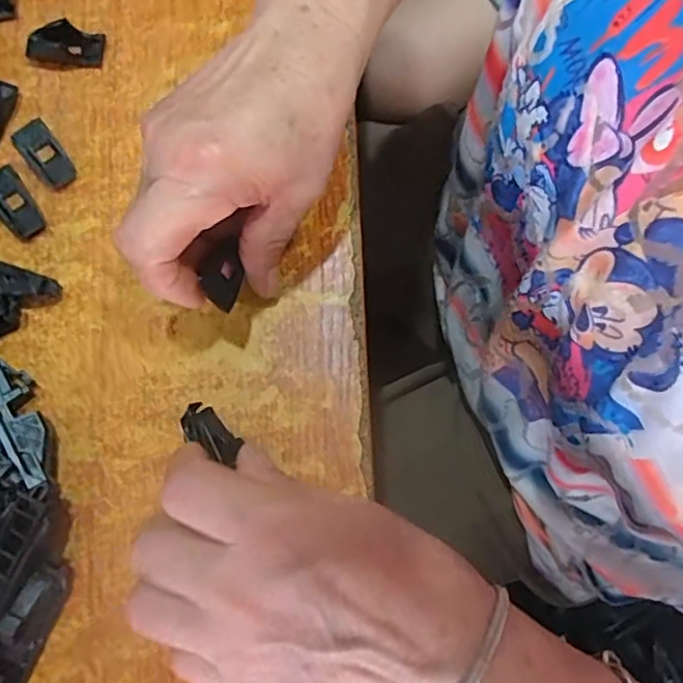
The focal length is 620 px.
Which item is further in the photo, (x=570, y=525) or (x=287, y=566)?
(x=570, y=525)

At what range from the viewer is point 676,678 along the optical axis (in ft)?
2.191

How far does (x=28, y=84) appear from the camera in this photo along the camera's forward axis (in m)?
0.347

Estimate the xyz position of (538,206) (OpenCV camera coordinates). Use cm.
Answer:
(8.6, -5.9, 26.6)

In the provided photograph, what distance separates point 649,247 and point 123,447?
243 millimetres

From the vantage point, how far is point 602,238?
229mm

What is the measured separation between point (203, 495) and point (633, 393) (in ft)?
0.529

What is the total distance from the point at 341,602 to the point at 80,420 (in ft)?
0.536

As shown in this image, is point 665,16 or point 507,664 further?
point 507,664

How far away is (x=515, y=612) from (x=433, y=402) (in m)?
0.243

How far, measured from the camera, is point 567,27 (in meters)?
0.220

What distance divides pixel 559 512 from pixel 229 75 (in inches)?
12.41

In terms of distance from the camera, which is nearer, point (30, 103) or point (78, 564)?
point (78, 564)

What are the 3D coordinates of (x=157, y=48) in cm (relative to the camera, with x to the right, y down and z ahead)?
(-10.1, -16.1, 34.5)

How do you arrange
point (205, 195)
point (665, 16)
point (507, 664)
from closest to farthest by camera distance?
point (665, 16), point (507, 664), point (205, 195)

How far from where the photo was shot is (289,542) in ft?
0.675

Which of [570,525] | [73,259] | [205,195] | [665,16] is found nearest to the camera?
[665,16]

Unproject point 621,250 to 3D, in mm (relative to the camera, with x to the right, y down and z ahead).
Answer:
(104, -34, 224)

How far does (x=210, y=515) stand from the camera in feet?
0.714

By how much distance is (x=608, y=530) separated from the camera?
1.252 feet

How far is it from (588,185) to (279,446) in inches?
6.88

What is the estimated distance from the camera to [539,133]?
0.805ft

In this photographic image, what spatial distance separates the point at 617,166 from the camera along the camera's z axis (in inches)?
8.51
